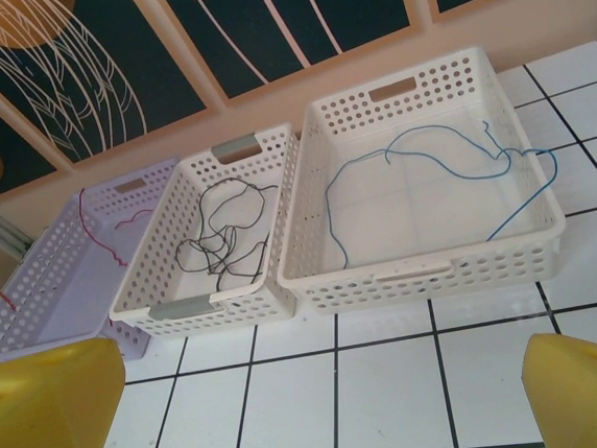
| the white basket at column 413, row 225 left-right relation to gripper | Right |
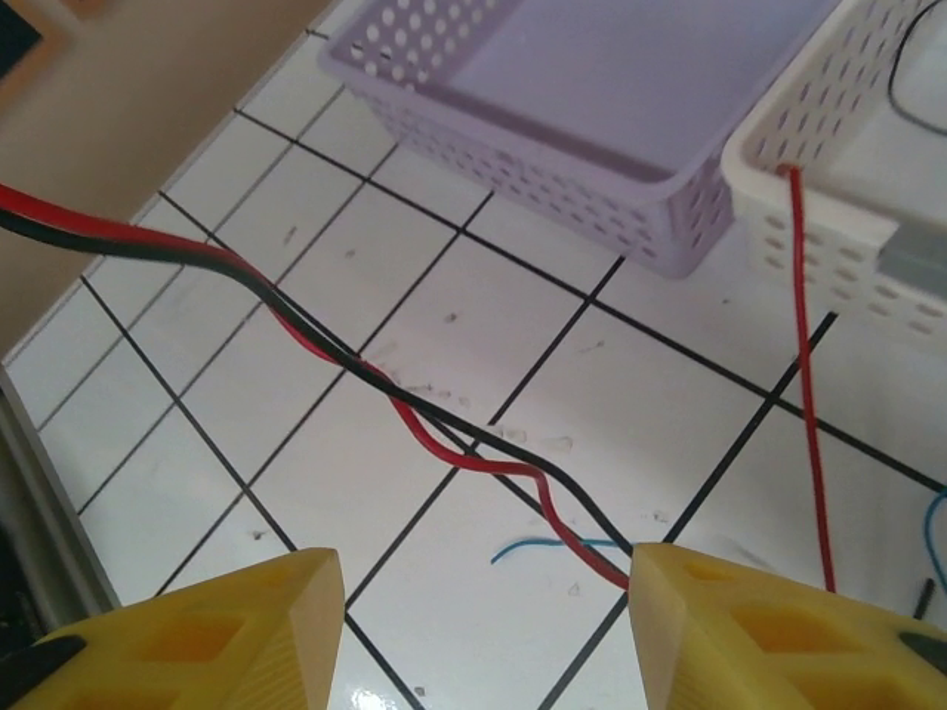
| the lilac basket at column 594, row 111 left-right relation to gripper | Right |
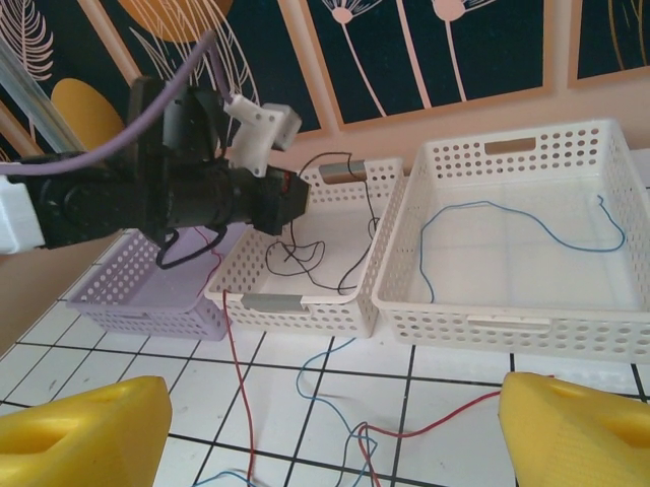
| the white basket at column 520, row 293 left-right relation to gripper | Right |
